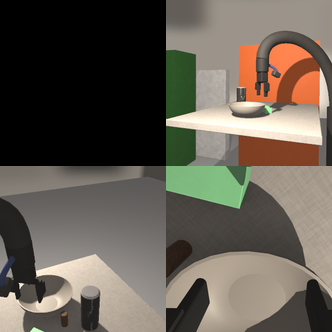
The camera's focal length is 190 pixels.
Relative to the camera, the bowl at pixel (250, 291) sits at a depth of 23.0 cm.
Given point (195, 234) and the cylinder at pixel (169, 259), the farther one from the lens is point (195, 234).
The block at pixel (201, 182) sits 15.9 cm from the camera.
The distance between the lens and point (224, 281) is 22.7 cm.
The estimated depth of point (236, 240) from the camera is 21.0 cm.
Straight-line distance, the bowl at pixel (250, 291) to the block at pixel (201, 182): 13.4 cm.
Going straight from point (274, 308) to the cylinder at pixel (169, 259) covers 13.4 cm.
